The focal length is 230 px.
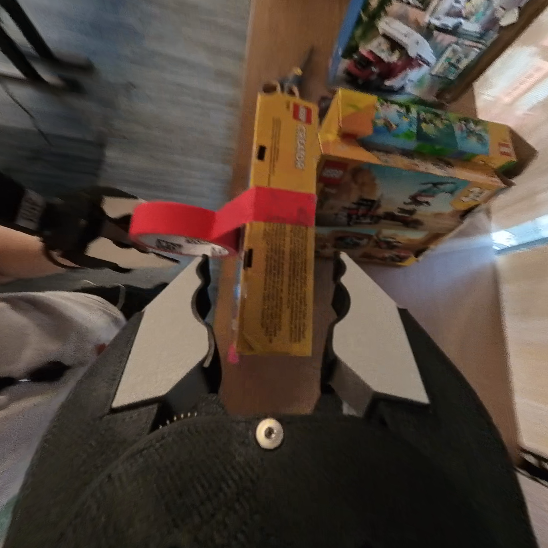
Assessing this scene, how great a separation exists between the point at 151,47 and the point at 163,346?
8.803ft

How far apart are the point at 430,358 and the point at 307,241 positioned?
99 millimetres

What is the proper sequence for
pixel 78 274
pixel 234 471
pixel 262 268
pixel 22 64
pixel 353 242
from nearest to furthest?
pixel 234 471 → pixel 262 268 → pixel 353 242 → pixel 78 274 → pixel 22 64

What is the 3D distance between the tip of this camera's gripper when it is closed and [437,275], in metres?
0.480

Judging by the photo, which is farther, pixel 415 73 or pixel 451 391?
pixel 415 73

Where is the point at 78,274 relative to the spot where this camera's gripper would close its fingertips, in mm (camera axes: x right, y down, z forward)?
(-1085, 16, 1122)

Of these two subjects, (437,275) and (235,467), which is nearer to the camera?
(235,467)

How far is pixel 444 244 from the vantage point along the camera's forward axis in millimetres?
503

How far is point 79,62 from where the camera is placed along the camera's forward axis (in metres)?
1.658

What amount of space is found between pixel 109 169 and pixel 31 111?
0.637 metres

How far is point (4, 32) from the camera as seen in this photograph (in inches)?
52.73

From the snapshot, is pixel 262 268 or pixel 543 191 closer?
pixel 262 268

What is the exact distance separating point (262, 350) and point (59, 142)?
7.258 ft

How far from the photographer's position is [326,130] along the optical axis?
31.3 cm

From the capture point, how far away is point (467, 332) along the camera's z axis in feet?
1.550

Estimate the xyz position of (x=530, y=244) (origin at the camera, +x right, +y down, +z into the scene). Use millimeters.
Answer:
(524, -60, 470)

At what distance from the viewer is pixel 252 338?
0.136 meters

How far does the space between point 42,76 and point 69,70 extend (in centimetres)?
18.0

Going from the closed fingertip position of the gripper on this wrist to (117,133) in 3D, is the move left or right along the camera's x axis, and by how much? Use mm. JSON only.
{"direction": "left", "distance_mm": 1108}

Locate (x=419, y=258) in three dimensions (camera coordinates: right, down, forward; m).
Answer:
(0.277, -0.030, 0.439)

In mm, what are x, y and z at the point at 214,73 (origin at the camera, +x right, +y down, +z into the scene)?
(-487, -1633, 1873)

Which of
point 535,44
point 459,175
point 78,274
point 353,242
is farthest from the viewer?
point 78,274

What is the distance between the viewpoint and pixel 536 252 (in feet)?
1.505

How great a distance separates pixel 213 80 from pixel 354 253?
219.0 centimetres

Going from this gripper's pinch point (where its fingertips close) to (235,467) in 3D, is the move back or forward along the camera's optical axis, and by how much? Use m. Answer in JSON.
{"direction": "back", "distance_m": 0.108}

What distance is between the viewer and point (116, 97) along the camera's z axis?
1681 millimetres

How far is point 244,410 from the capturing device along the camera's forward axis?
1.197 feet
